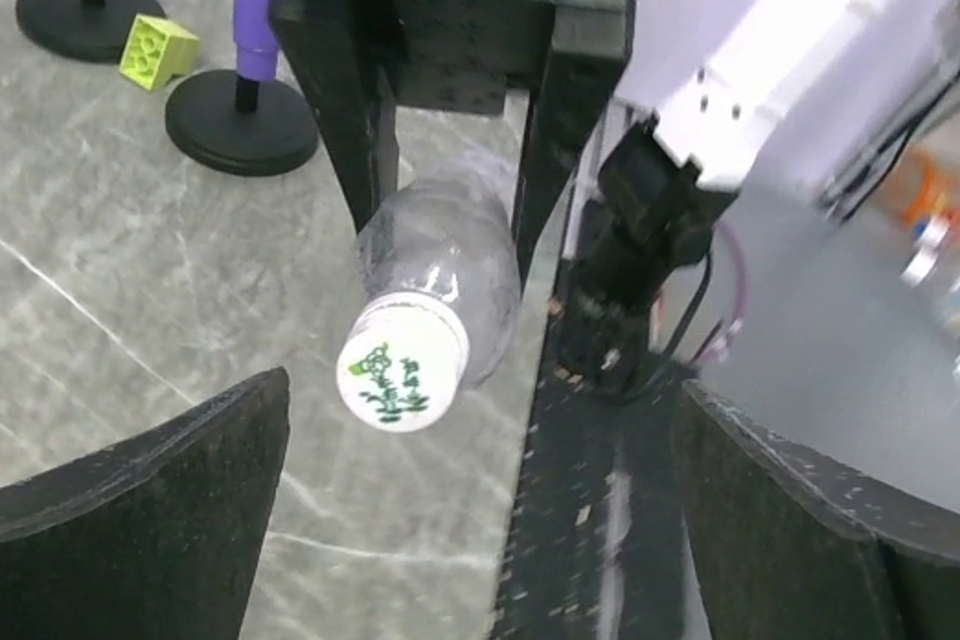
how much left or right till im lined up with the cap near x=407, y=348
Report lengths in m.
Left by 0.018 metres.
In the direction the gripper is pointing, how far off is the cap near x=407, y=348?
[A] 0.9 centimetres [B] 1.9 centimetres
B
